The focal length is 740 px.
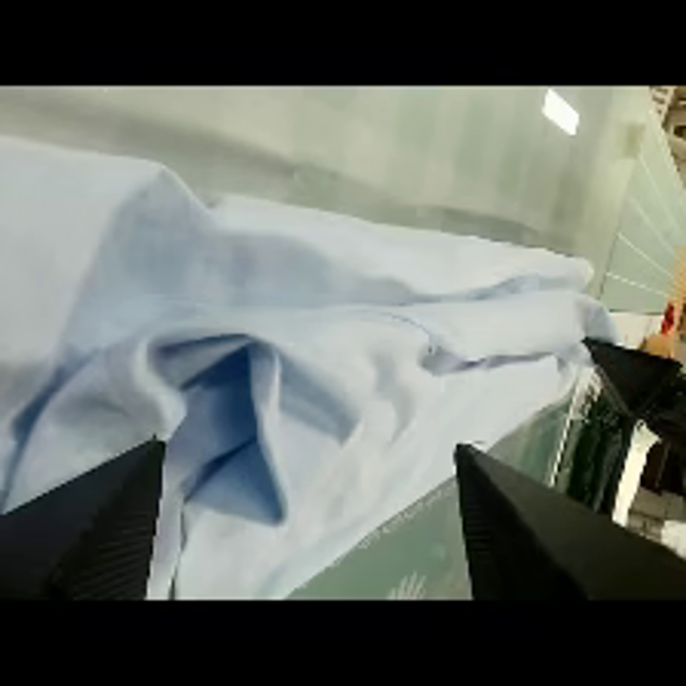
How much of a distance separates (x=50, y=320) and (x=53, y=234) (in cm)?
2.1

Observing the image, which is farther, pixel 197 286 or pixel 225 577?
pixel 225 577

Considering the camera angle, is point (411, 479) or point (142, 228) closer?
point (142, 228)

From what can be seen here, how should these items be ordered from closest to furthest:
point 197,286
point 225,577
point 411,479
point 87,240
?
point 87,240
point 197,286
point 225,577
point 411,479

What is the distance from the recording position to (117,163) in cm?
19.0

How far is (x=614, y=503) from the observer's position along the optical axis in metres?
1.237

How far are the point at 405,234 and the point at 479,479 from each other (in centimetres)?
25.3

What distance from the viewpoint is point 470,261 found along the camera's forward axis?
429 mm

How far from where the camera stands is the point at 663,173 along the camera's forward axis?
1.053 metres

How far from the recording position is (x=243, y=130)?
0.229 metres

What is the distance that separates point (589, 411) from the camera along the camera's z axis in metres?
0.991

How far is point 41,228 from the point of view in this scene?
0.575 ft

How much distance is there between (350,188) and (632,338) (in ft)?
3.947

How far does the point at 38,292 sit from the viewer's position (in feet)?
0.586

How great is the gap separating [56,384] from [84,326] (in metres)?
0.017

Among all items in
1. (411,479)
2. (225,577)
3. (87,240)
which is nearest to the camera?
(87,240)

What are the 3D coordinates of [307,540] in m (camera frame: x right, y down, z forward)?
(-0.005, 0.085, 0.337)

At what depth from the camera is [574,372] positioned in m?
0.843

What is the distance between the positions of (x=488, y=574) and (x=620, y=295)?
1002mm

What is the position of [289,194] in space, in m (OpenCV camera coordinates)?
(-0.011, -0.057, 0.260)

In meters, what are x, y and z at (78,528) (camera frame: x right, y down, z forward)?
(-0.028, 0.020, 0.085)

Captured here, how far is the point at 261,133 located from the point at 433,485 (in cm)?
30.8

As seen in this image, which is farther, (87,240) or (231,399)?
(231,399)
